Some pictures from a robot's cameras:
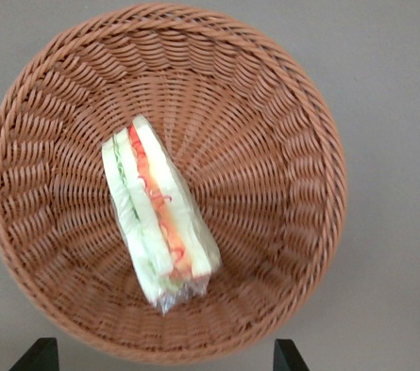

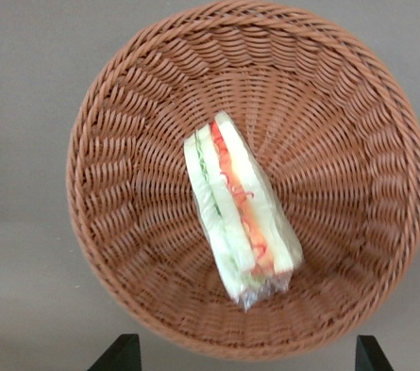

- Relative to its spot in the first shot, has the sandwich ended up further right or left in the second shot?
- right
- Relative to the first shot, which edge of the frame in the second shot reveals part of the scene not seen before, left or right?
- left
